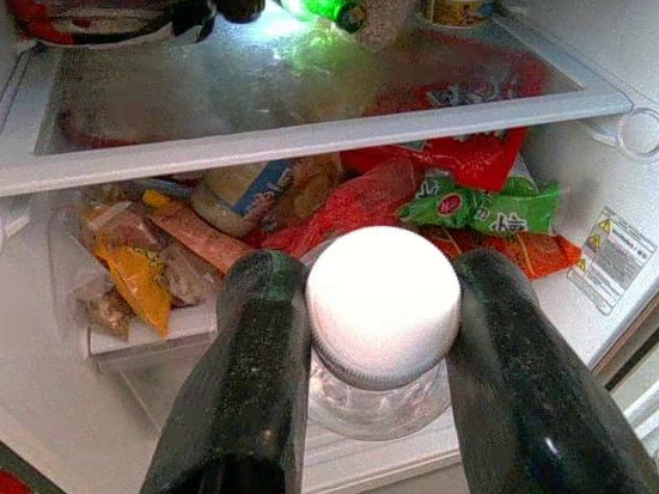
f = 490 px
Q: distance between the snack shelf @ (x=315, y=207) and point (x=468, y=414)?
My estimate is 47.0 centimeters.
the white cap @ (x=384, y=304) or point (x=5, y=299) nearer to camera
The white cap @ (x=384, y=304) is nearer.
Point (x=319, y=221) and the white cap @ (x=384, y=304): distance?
~44.8 centimeters
